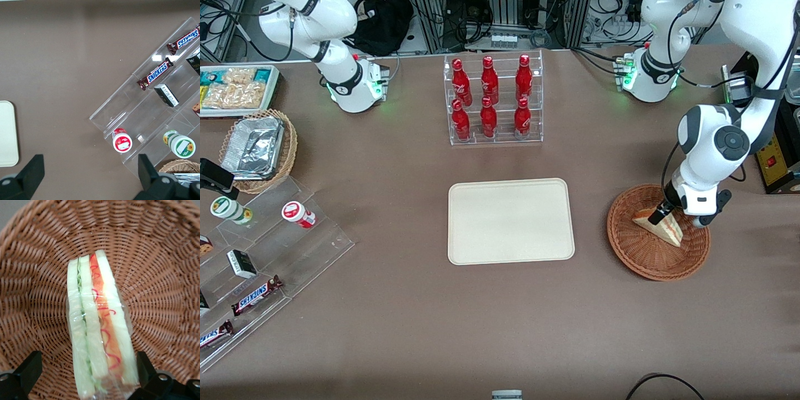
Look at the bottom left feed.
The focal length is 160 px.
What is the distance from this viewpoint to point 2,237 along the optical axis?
168mm

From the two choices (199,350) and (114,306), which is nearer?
(114,306)

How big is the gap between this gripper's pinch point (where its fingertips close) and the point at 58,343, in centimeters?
8.2

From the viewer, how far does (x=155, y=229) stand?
201mm

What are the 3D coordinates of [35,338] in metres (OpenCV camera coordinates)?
(-0.089, 0.054, 0.224)

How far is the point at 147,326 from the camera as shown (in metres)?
0.229

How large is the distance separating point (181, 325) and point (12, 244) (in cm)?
23.8

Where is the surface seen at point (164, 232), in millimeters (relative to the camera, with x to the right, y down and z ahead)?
(80, -83, 199)

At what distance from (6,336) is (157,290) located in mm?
202

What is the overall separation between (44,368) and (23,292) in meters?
0.106

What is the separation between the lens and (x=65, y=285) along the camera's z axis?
216 mm

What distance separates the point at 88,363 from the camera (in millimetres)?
125

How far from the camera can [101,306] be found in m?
0.148

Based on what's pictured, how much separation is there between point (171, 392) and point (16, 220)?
201 mm

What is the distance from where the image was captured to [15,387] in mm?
95

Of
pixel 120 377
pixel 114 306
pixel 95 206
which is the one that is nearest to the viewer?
pixel 120 377

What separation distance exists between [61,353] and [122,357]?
132 mm

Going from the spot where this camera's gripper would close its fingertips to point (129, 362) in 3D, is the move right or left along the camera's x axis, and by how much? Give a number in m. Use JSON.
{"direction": "right", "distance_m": 0.033}

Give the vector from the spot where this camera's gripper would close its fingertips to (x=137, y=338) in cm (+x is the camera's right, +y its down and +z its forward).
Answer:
(6.3, 0.0, 6.7)

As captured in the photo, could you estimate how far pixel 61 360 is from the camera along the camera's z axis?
232 mm

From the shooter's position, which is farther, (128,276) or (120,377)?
(128,276)

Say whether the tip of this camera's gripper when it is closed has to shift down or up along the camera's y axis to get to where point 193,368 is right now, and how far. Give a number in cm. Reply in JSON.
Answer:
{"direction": "down", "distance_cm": 3.4}

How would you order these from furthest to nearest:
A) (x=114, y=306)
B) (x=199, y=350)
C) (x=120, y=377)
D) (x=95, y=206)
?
(x=199, y=350)
(x=95, y=206)
(x=114, y=306)
(x=120, y=377)

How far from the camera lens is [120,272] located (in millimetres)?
217

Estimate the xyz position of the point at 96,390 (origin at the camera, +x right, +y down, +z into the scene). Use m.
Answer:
(-0.003, 0.066, 0.117)

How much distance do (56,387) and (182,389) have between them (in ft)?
0.564
